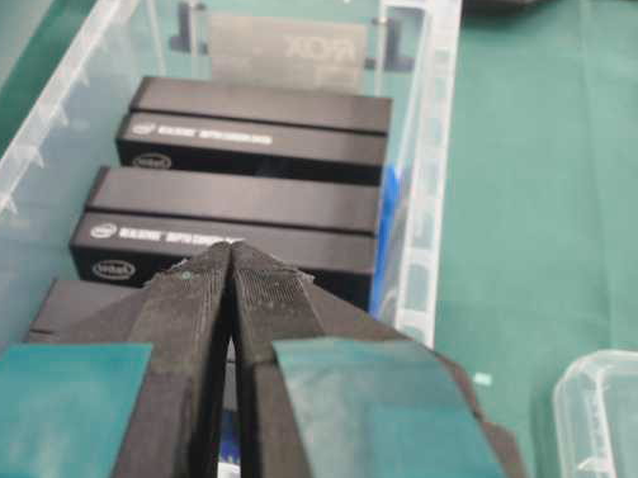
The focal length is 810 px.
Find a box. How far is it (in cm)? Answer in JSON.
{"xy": [225, 198], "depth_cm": 38.2}
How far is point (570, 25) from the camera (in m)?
0.650
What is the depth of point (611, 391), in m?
0.426
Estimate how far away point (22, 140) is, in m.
0.356
